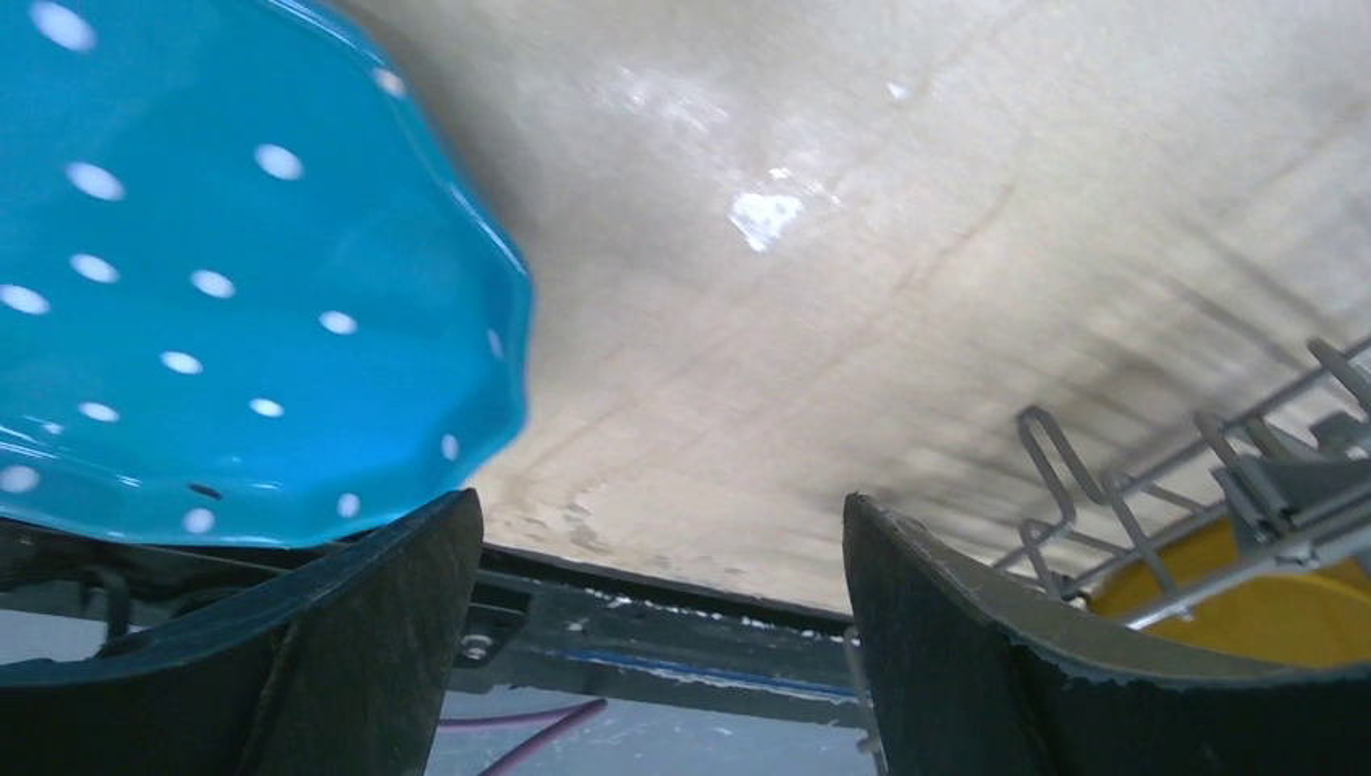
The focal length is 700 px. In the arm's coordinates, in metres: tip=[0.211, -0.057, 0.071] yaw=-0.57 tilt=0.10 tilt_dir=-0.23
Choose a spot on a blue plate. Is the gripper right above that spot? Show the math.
Blue plate: at (269, 291)
Spot straight below the gripper: (646, 307)
Offset right in the image ≈ -0.092 m
Offset up in the image ≈ 0.018 m
Image right, in the arm's axes = (cos(yaw), sin(yaw)) = (cos(-0.57), sin(-0.57)) = (0.842, -0.540)
Image up, in the arm's axes = (-sin(yaw), cos(yaw)) = (0.540, 0.842)
Move = offset right × image right + offset up × image up = -0.092 × (0.842, -0.540) + 0.018 × (0.540, 0.842) = (-0.068, 0.065) m
New position = tip + move = (0.211, -0.057) + (-0.068, 0.065) = (0.143, 0.008) m
Length of the move = √((-0.068)² + 0.065²) = 0.094 m
Lined up (within 0.02 m)? 0.094 ≥ 0.02, so no
